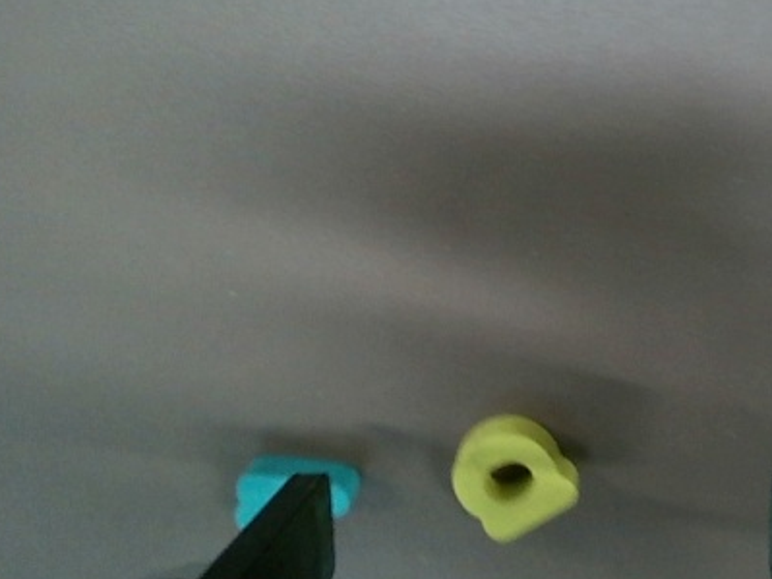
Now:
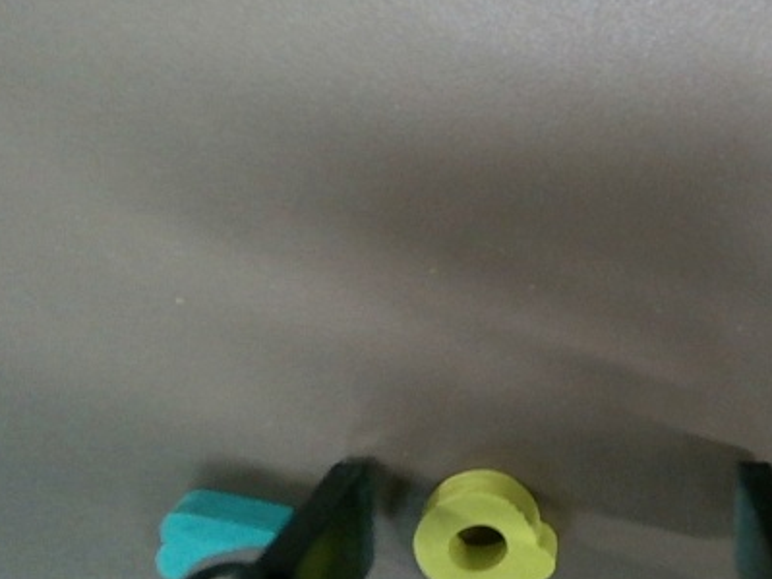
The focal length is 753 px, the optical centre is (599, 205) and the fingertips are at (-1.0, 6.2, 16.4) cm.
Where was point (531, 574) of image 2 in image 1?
[557, 504]
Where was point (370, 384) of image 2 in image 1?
[400, 349]
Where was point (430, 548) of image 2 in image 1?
[467, 485]
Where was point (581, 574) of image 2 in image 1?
[602, 500]
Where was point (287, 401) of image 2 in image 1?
[330, 371]
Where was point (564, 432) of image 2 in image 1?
[575, 378]
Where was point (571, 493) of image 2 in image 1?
[587, 430]
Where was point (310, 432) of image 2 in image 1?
[350, 397]
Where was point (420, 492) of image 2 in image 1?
[454, 439]
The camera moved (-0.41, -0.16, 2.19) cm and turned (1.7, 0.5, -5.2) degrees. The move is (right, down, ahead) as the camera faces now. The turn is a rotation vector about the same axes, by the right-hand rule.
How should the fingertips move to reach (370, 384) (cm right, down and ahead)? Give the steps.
Match in image 1: (400, 349)
Lens distortion: small
Corrected for the turn = (400, 349) rotated by (-1.7, -0.5, 5.2) degrees = (378, 354)
Shift in y = 354 - 384 = -30 px
Pixels from centre = 354 - 205 = 149 px
Depth = (focal length * move down - pixels from centre * move ahead) / shift = (753 * (-0.16) - 149 * 2.19) / (-30) = (-120.48 - 326.31) / (-30) = -446.79 / (-30) = 14.9 cm
Right of the camera = (x - centre x) * depth / focal length = (370 - 599) * 14.9 / 753 = -4.5 cm
Down from the camera = (y - centre y) * depth / focal length = (384 - 205) * 14.9 / 753 = 3.5 cm
From the fingertips = (right, down, depth) - fingertips = (-4.5, 3.5, 14.9) - (-1.0, 6.2, 16.4) = (-3.5, -2.7, -1.5) cm
Between the fingers? no
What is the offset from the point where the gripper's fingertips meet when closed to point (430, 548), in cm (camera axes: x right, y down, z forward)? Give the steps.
Match in image 1: (467, 485)
Lens distortion: small
Corrected for the turn = (467, 485) rotated by (-1.7, -0.5, 5.2) degrees = (432, 498)
Shift in y = 498 - 548 = -50 px
Pixels from centre = 498 - 205 = 293 px
Depth = (focal length * move down - pixels from centre * move ahead) / shift = (753 * (-0.16) - 293 * 2.19) / (-50) = (-120.48 - 641.67) / (-50) = -762.15 / (-50) = 15.2 cm
Right of the camera = (x - centre x) * depth / focal length = (430 - 599) * 15.2 / 753 = -3.4 cm
Down from the camera = (y - centre y) * depth / focal length = (548 - 205) * 15.2 / 753 = 6.9 cm
From the fingertips = (right, down, depth) - fingertips = (-3.4, 6.9, 15.2) - (-1.0, 6.2, 16.4) = (-2.4, 0.7, -1.2) cm
Between the fingers? maybe
